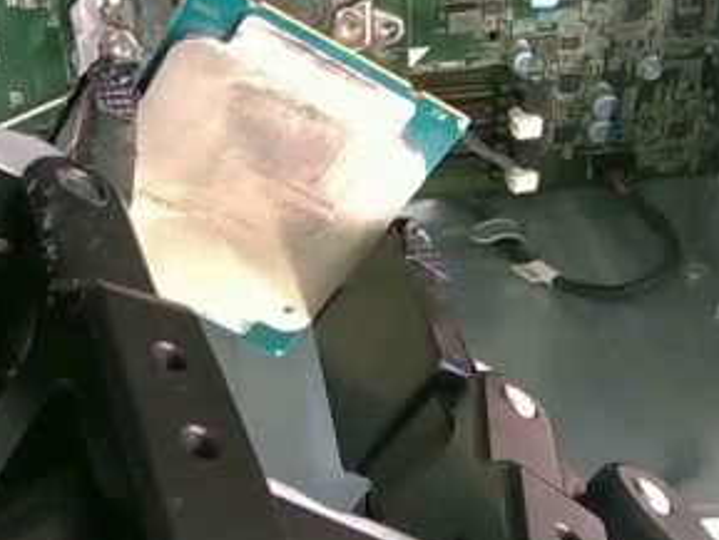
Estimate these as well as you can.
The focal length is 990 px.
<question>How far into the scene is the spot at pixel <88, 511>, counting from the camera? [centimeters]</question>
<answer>The range from the camera to the spot at pixel <88, 511> is 7.4 cm.</answer>
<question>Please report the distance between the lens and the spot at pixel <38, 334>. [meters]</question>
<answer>In camera coordinates, the spot at pixel <38, 334> has a depth of 0.094 m.</answer>
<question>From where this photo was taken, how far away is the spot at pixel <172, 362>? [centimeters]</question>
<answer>The camera sees the spot at pixel <172, 362> at a depth of 8.7 cm.</answer>
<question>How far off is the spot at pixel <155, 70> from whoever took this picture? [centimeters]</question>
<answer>Seen from the camera, the spot at pixel <155, 70> lies at a depth of 13.4 cm.</answer>
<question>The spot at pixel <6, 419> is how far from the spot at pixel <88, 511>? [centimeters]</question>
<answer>The spot at pixel <88, 511> and the spot at pixel <6, 419> are 2.4 cm apart.</answer>
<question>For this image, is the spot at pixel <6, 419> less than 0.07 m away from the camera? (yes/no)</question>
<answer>No.</answer>
